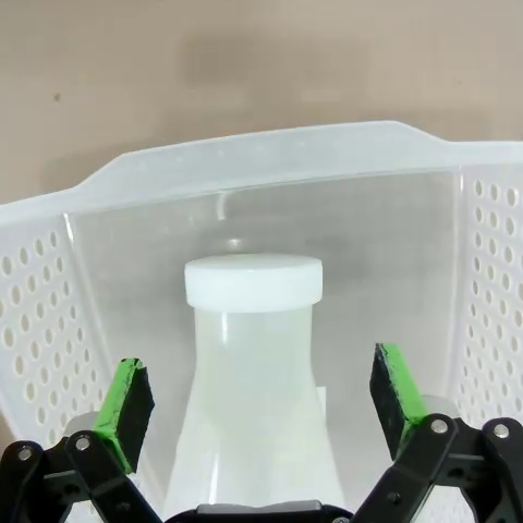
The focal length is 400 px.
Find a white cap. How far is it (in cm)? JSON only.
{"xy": [234, 282], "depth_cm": 12.7}
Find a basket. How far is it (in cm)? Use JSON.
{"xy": [447, 242], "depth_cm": 17.9}
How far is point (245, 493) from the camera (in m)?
0.134
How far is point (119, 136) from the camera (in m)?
0.164
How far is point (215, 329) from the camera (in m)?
0.132
